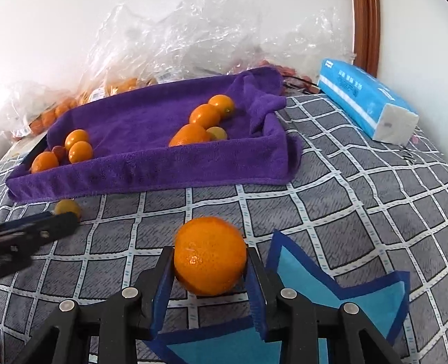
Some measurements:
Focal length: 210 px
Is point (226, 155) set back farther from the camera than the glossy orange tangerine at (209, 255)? Yes.
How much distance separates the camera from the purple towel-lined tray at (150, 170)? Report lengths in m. Close to 0.170 meters.
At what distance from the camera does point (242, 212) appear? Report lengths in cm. It's 15.6 centimeters away.
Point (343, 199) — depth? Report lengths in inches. Approximately 5.7 inches.
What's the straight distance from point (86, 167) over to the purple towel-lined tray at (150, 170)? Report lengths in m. approx 0.061 meters
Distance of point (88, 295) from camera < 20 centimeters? Yes.
